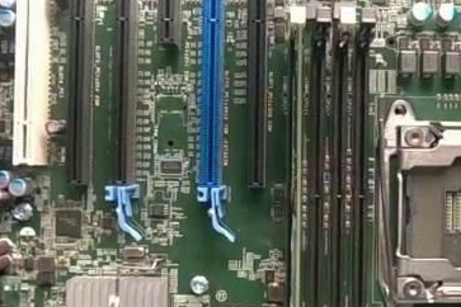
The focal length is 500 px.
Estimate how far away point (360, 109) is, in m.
0.235
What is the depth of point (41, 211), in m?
0.234
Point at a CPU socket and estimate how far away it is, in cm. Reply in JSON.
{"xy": [460, 204], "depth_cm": 23.5}
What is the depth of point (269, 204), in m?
0.235
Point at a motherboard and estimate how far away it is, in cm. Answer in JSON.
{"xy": [324, 116], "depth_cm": 23.6}
